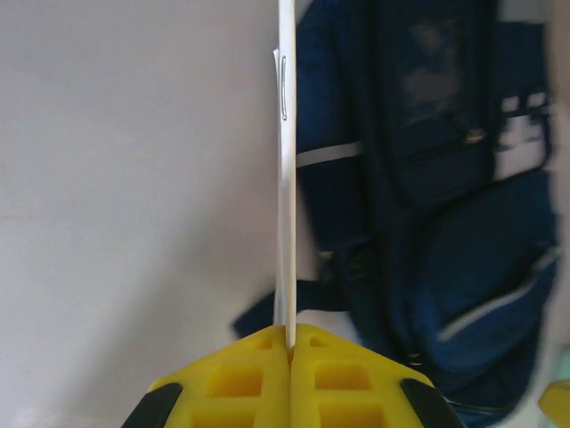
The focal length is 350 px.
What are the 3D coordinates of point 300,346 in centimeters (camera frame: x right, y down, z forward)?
(0.3, 3.0, 7.7)

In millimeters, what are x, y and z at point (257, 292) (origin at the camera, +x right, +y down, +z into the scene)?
(-22, 65, 280)

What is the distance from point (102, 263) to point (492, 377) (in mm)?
388

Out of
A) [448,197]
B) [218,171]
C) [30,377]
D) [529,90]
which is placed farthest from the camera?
[529,90]

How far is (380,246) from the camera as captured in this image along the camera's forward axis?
29.6 centimetres

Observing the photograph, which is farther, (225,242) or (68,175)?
(225,242)

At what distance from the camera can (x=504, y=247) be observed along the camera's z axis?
346 mm

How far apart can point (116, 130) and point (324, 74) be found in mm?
154

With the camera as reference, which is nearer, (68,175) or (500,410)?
(68,175)

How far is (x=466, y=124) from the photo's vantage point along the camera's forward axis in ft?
1.042

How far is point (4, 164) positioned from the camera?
19.7cm

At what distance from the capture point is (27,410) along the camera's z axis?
202 millimetres

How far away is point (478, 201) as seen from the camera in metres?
0.322

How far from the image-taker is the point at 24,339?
20.1 centimetres

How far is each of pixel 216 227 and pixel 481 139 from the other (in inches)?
10.17

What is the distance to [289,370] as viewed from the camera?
0.223 feet

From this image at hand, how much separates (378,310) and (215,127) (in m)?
0.205
